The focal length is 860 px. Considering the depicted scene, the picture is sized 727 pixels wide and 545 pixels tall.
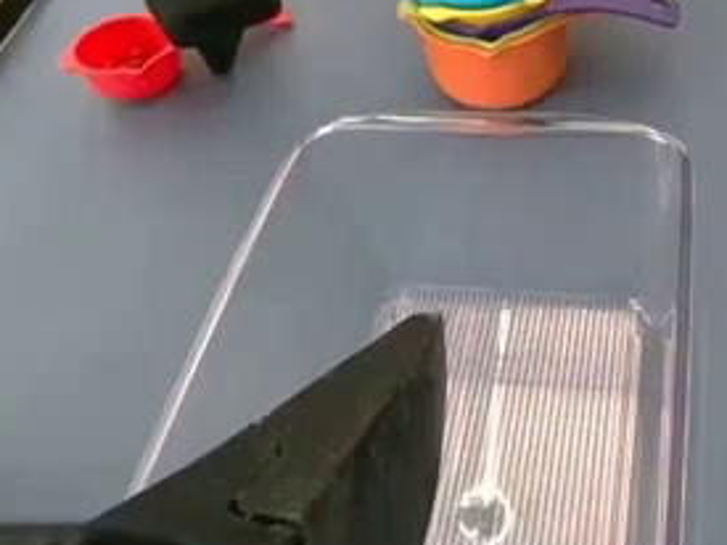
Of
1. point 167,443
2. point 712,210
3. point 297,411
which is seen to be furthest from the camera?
point 712,210

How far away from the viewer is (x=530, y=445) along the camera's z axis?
1.116ft

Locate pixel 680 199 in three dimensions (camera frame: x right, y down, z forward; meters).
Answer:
(0.108, -0.024, 0.278)

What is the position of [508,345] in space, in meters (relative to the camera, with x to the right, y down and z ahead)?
(0.063, 0.031, 0.370)

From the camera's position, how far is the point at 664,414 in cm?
33.1

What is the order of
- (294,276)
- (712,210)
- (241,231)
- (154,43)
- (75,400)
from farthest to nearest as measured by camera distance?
(154,43)
(241,231)
(75,400)
(712,210)
(294,276)

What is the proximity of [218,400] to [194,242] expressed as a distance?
17.4 cm

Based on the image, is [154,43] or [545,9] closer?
[545,9]

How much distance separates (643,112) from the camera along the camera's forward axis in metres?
0.438

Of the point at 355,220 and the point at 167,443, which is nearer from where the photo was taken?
the point at 167,443

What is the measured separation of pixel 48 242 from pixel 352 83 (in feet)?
0.604

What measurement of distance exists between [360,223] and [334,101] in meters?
0.156

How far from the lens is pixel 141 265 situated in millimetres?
463

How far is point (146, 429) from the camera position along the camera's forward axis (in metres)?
0.401

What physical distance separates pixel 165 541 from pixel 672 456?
0.311m

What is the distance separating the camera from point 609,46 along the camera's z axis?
47.5 cm

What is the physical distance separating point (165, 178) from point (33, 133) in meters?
0.108

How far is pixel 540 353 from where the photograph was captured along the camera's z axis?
36.4 cm

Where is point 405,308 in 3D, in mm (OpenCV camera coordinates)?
(21, 16, 397)

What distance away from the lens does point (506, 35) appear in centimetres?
41.4

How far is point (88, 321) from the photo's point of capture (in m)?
0.449

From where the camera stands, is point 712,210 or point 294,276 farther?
point 712,210

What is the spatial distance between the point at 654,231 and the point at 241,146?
254mm
